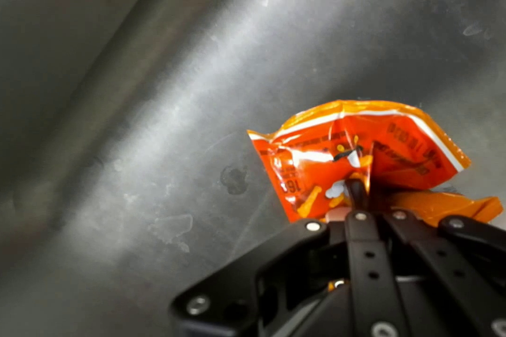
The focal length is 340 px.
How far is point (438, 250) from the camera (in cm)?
9.6
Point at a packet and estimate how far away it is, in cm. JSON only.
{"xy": [346, 139], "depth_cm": 14.9}
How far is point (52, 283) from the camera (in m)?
0.244
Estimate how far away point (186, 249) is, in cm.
28.2
